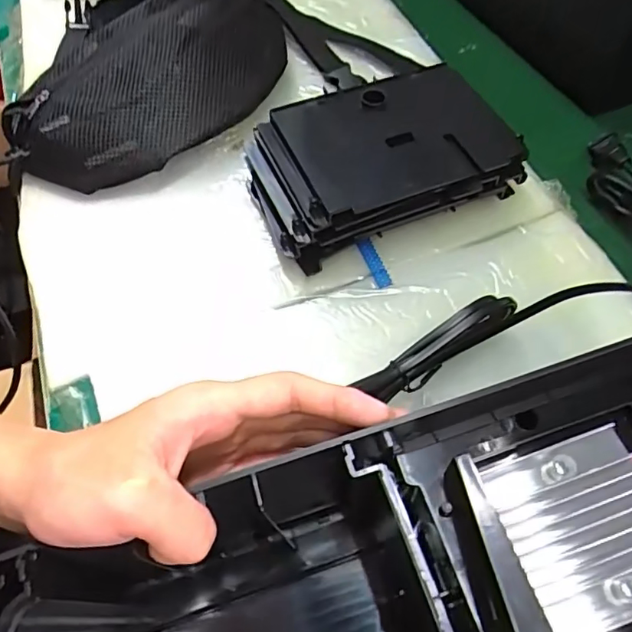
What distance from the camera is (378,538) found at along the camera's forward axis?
307 mm

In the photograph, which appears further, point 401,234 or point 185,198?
point 185,198

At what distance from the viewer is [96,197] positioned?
0.475 metres

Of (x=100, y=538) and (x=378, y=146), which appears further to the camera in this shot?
(x=378, y=146)

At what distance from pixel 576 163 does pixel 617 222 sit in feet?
0.208

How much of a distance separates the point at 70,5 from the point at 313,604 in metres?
0.637

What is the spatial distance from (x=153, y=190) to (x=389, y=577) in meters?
0.363

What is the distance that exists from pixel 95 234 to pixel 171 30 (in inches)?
7.89

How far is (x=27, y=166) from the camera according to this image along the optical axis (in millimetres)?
470

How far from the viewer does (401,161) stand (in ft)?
1.371

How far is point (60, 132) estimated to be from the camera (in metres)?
0.455

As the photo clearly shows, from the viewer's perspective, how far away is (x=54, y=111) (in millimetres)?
455

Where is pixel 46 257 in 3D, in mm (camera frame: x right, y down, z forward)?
(-270, -58, 532)

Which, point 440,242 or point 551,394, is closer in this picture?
point 551,394

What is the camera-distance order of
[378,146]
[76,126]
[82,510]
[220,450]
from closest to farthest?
1. [82,510]
2. [220,450]
3. [378,146]
4. [76,126]

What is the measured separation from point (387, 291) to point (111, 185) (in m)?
0.264

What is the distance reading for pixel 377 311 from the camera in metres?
0.394

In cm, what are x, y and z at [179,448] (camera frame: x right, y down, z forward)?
(-5.4, 5.2, 20.8)

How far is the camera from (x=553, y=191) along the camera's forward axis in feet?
1.444

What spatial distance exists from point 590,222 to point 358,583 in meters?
0.341

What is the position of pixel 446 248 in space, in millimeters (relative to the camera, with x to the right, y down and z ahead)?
(104, -54, 416)

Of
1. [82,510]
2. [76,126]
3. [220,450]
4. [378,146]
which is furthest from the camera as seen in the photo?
[76,126]

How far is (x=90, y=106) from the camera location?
44.9cm
